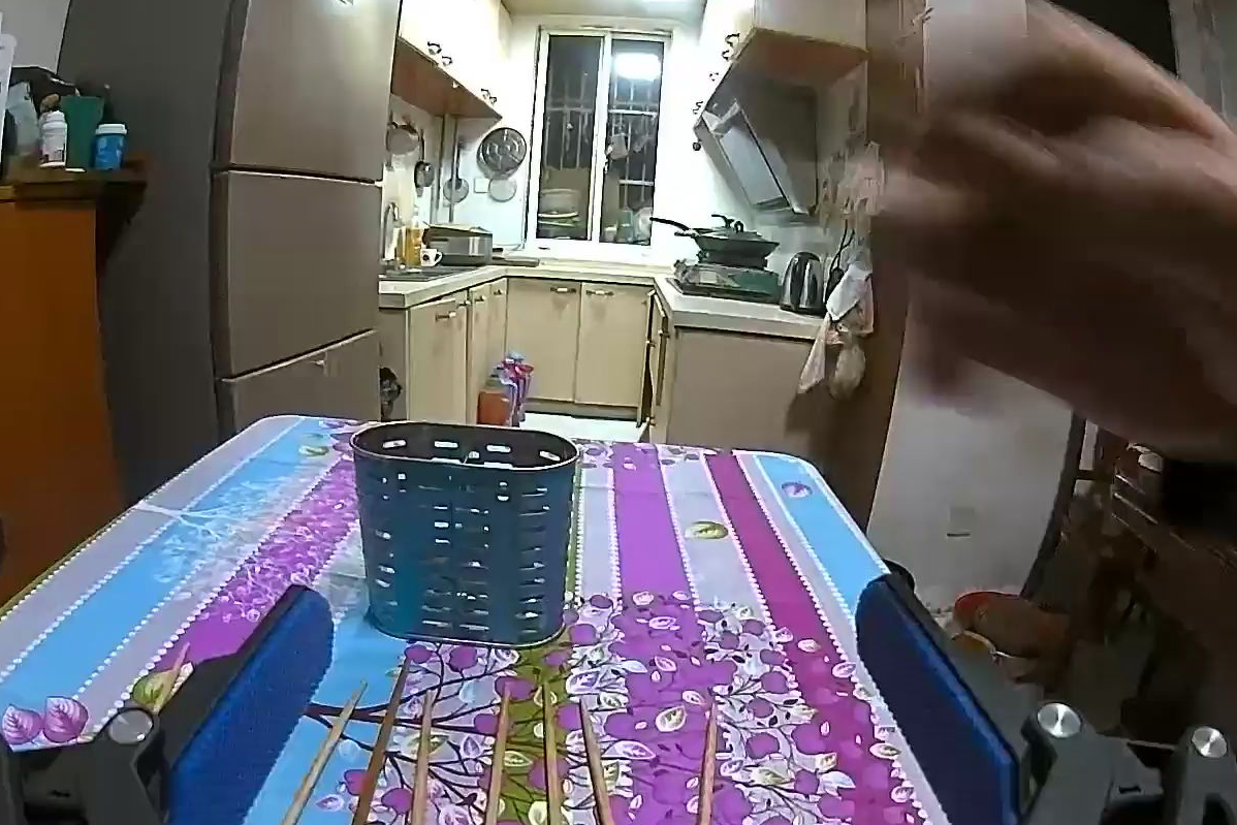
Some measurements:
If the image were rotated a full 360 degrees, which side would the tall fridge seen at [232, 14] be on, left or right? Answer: left
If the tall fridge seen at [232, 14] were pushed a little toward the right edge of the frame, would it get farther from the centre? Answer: no
